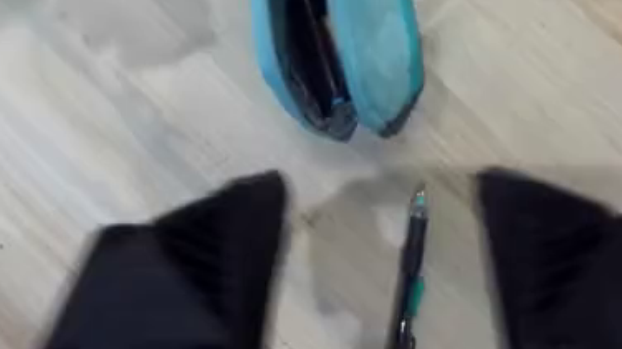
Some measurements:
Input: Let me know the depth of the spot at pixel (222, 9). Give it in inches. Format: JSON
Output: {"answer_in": 15}
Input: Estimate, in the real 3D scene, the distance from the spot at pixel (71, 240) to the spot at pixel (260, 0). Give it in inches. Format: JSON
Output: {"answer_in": 8}
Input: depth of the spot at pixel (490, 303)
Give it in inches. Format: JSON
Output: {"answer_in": 14}
